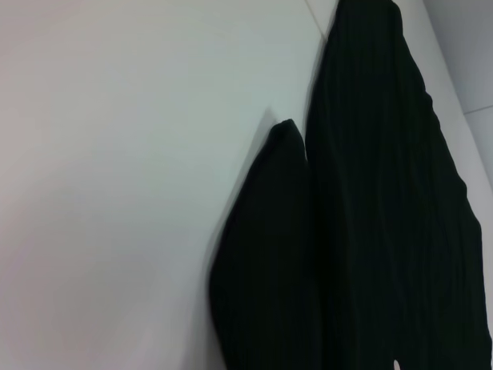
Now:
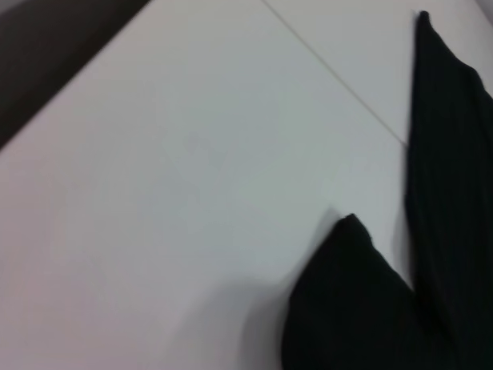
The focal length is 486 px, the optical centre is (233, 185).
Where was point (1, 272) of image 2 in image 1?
out of view
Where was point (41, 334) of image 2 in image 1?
out of view
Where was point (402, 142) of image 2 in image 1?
[322, 35]
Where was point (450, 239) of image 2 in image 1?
[348, 145]
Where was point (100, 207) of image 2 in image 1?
out of view
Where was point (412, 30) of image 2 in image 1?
out of view
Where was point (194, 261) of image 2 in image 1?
[55, 18]
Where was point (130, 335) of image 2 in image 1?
out of view
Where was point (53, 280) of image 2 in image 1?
out of view
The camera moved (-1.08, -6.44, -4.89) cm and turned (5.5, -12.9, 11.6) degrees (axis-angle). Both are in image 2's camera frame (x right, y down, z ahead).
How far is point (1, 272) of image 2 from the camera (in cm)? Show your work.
Same point in image 1: out of view, so can't triangulate
Depth ≈ 16.7 cm
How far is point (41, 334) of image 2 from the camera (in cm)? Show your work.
Same point in image 1: out of view, so can't triangulate
Depth ≈ 16.7 cm
